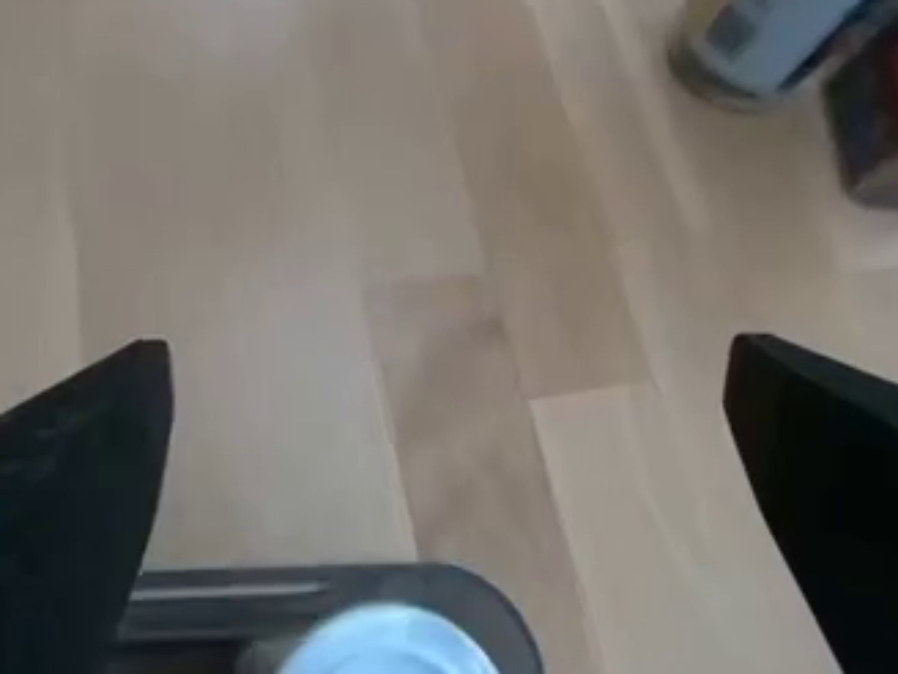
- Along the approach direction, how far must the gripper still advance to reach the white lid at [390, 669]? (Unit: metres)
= 0.022
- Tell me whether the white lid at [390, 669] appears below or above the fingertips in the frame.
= below
